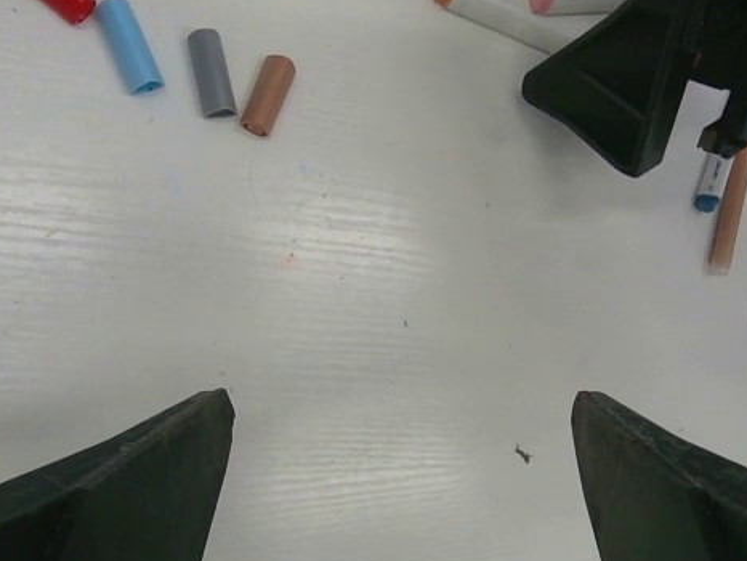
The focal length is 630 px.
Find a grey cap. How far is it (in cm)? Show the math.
Location: (202, 42)
Endpoints: (201, 29), (220, 116)
Size in the image = sqrt((220 - 201)**2 + (116 - 29)**2) = 89 px
Real size ~ 3.3 cm
Depth = focal length * real size / size in the image = 630 * 3.3 / 89 = 23.4 cm
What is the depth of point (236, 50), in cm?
24.3
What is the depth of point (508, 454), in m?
0.31
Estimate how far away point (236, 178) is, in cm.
24.5
